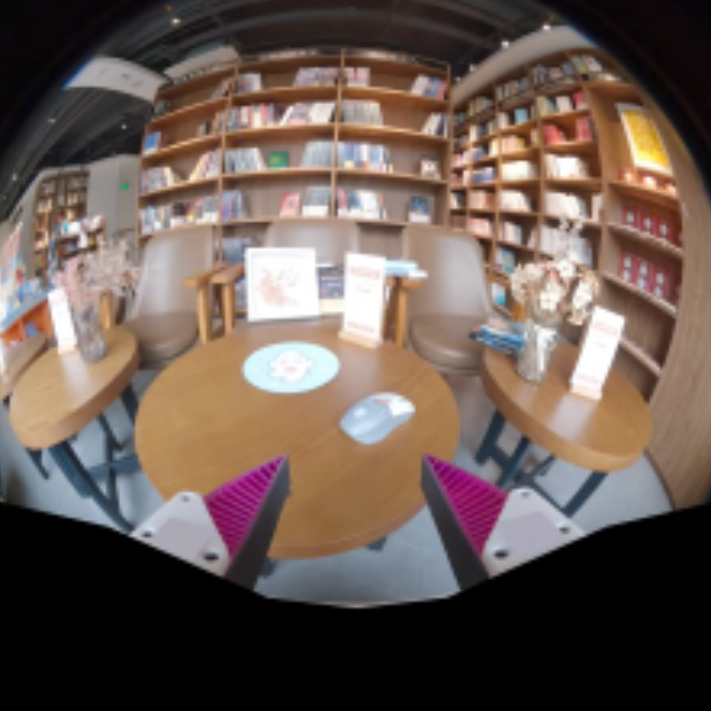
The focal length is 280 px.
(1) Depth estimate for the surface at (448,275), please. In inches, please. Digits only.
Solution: 50.0
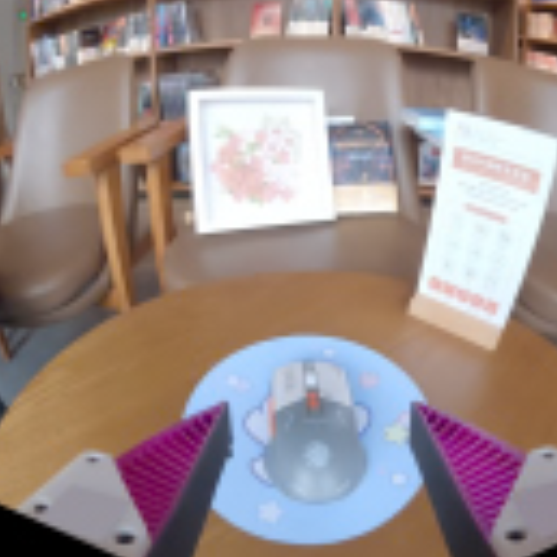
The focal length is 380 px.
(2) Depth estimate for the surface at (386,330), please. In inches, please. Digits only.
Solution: 14.6
